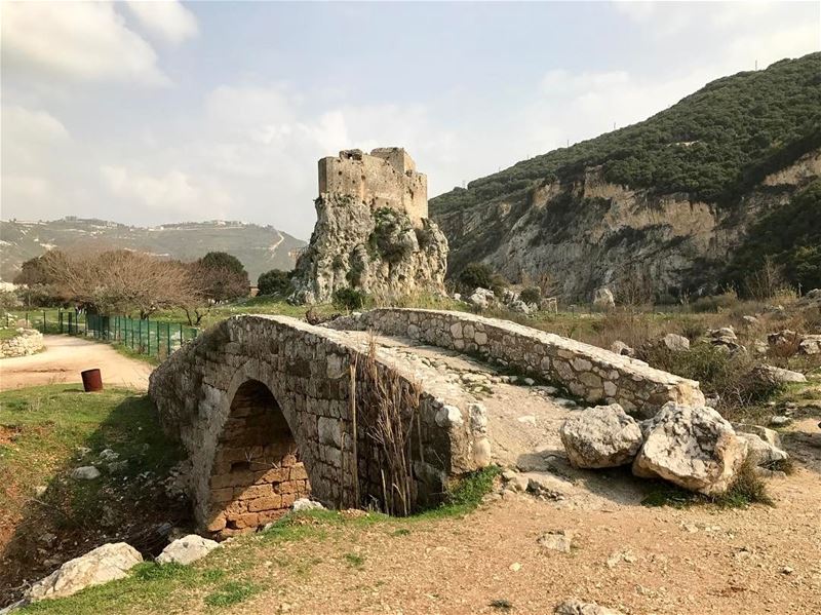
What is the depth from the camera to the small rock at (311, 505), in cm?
548.4
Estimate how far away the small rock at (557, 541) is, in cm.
406.2
